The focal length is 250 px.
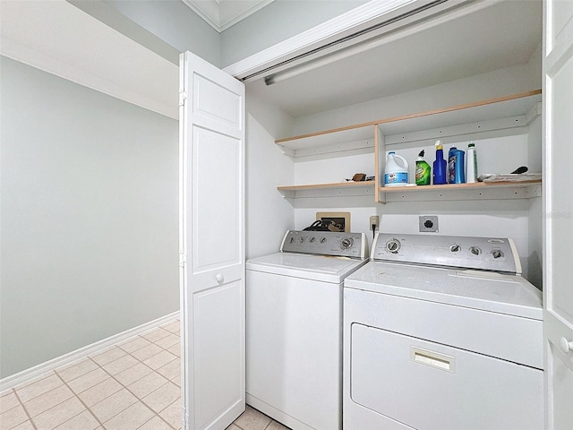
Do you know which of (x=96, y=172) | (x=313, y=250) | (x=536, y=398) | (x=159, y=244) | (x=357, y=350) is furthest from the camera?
(x=159, y=244)

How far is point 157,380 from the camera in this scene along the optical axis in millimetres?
2029

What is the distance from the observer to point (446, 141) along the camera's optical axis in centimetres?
178

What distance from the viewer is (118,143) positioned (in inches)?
101

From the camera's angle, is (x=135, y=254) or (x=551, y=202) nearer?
(x=551, y=202)

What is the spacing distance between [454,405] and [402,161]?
56.6 inches

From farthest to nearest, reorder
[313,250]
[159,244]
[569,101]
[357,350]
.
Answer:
[159,244]
[313,250]
[357,350]
[569,101]

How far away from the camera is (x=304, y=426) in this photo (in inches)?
58.3

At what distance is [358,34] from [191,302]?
5.38ft

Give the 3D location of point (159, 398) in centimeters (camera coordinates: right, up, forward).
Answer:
(-92, -133, 183)

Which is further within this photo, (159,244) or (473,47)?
(159,244)

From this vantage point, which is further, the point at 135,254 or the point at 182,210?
the point at 135,254

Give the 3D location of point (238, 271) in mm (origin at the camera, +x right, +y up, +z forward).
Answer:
(-315, -374, 1655)

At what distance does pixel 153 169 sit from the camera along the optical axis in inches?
114

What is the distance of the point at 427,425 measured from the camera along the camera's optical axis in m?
1.14

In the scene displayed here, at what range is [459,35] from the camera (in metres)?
1.34

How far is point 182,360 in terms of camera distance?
4.50 ft

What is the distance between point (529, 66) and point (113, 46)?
2.92m

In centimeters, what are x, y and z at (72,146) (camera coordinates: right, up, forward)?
(-192, 61, 225)

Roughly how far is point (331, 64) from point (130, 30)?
1.12 meters

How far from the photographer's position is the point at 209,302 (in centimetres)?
148

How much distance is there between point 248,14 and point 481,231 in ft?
6.65

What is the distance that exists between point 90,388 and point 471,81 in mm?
3573
